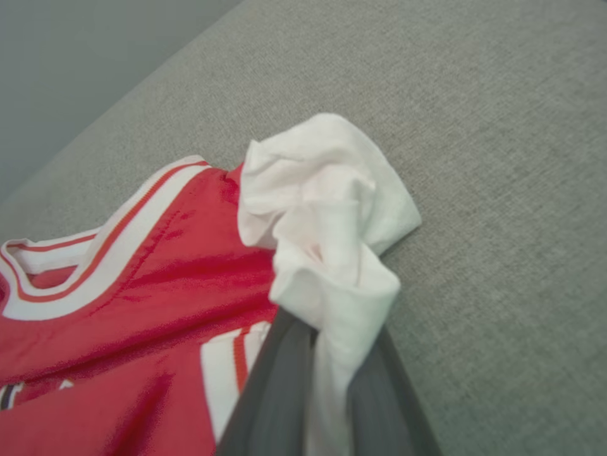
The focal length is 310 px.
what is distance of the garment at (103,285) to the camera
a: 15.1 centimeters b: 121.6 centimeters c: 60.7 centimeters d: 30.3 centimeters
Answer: a
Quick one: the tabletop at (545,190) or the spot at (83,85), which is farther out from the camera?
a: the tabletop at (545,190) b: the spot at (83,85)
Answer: b
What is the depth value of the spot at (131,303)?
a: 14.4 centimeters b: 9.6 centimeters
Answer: a
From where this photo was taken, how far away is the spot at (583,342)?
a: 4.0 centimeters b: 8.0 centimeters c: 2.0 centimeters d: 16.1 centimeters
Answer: b
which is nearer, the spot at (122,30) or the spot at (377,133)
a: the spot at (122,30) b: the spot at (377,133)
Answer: b
